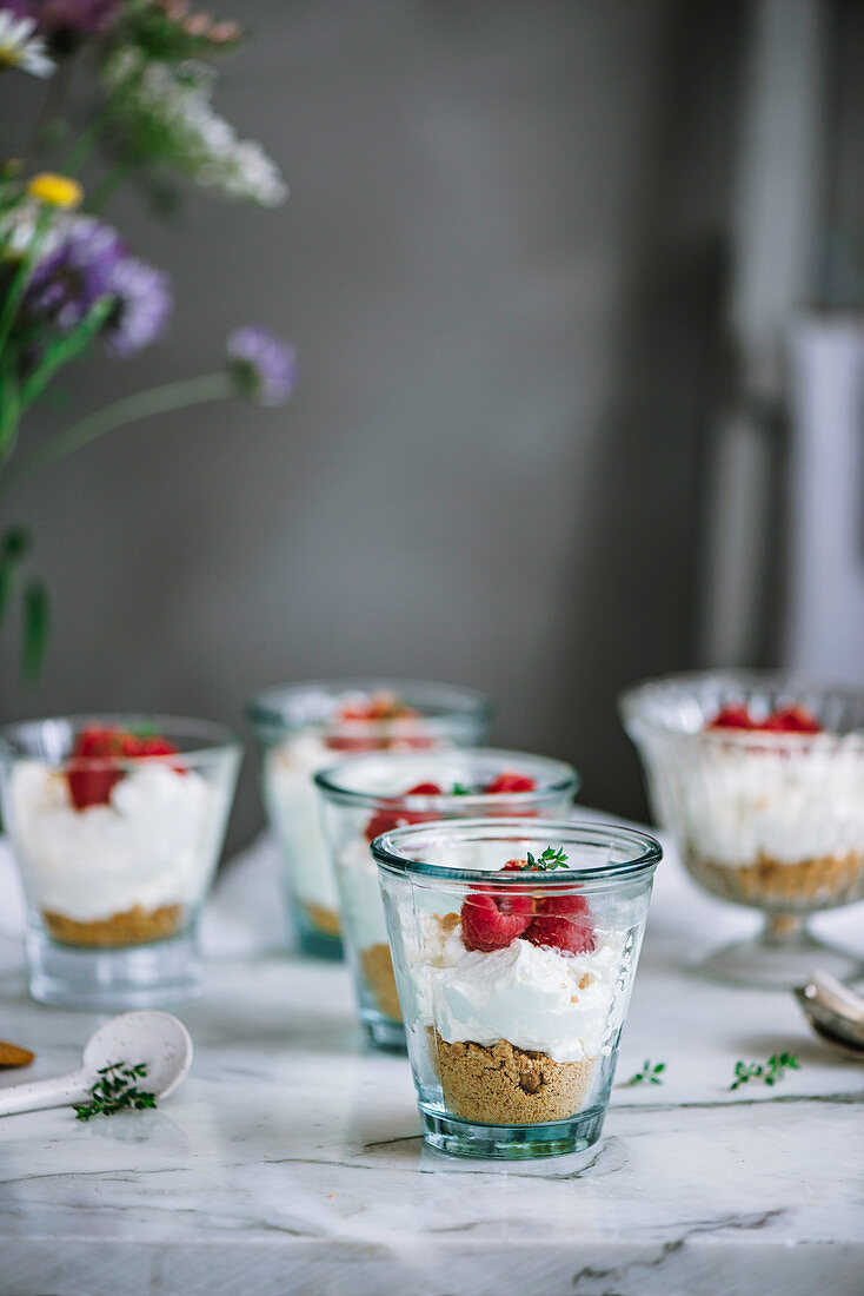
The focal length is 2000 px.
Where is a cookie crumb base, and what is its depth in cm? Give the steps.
Pixel: (507, 1083)
Edge pixels: (436, 1070), (587, 1096)
Size in the image = √((587 − 436)² + (1096 − 1070)²) = 153 px
Actual size ≈ 4.3 cm
Depth = focal length × actual size ÷ size in the image = 2000 × 4.3 ÷ 153 = 56.2 cm
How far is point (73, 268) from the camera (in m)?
0.780
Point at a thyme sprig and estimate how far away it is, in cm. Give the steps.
Pixel: (115, 1091)
Edge pixels: (75, 1112), (145, 1075)
Size in the image = √((145 − 75)² + (1112 − 1075)²) = 79 px
Actual size ≈ 2.3 cm
Depth = focal length × actual size ÷ size in the image = 2000 × 2.3 ÷ 79 = 58.2 cm
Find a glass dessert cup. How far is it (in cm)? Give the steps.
Pixel: (514, 974)
Edge pixels: (510, 1156), (517, 819)
Size in the image = √((517 − 510)² + (1156 − 819)²) = 337 px
Actual size ≈ 9.4 cm
Depth = focal length × actual size ÷ size in the image = 2000 × 9.4 ÷ 337 = 55.8 cm
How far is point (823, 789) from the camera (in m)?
0.718
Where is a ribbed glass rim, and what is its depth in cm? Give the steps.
Pixel: (519, 828)
Edge pixels: (370, 850), (662, 852)
Size in the image = √((662 − 370)² + (852 − 850)²) = 292 px
Actual size ≈ 8.7 cm
Depth = focal length × actual size ÷ size in the image = 2000 × 8.7 ÷ 292 = 59.6 cm
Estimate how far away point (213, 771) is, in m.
0.702
